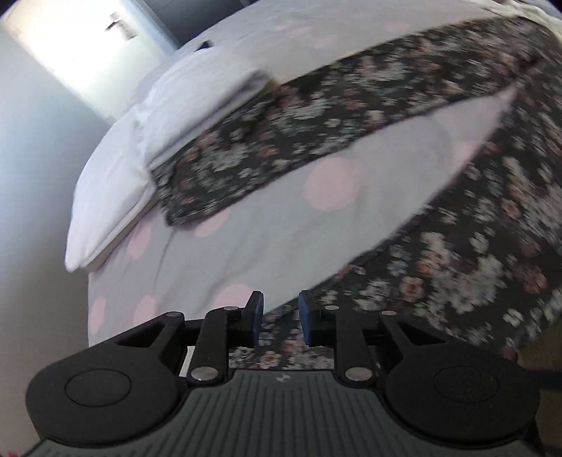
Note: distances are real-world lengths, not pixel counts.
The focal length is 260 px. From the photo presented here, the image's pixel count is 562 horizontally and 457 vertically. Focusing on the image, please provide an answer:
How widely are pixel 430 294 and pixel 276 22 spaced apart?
0.914 metres

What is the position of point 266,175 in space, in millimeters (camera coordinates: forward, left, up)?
(346, 20, 80)

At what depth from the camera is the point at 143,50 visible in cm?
162.9

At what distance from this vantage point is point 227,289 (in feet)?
1.008

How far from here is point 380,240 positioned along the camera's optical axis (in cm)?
25.3

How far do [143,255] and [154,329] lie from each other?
1.250 feet

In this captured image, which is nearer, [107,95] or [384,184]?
[384,184]

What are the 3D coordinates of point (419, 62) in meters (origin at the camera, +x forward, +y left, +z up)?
(0.313, -0.226, 0.281)

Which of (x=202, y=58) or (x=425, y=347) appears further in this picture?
(x=202, y=58)

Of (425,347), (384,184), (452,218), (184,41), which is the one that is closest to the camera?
(425,347)

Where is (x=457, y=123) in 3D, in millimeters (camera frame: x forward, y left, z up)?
(259, -228, 144)

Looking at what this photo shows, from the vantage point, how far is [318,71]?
0.389m

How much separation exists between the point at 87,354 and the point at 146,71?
2.597 metres

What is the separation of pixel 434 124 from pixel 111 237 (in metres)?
0.560

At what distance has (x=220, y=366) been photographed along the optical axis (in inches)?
2.48

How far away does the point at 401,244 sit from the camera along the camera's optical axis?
0.789 feet

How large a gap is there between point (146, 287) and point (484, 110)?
0.569 m

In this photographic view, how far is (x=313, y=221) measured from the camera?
0.295m

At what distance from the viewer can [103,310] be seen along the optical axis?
0.412 meters

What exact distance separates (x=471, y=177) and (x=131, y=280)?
0.524 meters

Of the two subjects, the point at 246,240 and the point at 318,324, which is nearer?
the point at 318,324

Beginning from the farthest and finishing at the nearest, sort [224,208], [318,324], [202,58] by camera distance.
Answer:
1. [202,58]
2. [224,208]
3. [318,324]

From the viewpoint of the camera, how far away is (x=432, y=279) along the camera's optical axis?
0.697 ft
